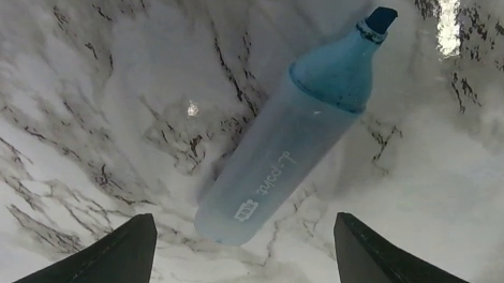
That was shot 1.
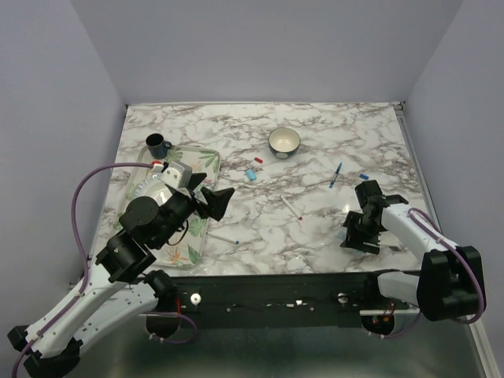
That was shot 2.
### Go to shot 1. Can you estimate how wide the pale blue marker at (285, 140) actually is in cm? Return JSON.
{"answer_cm": 2.2}

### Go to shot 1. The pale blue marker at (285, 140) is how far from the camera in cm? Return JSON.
{"answer_cm": 11.6}

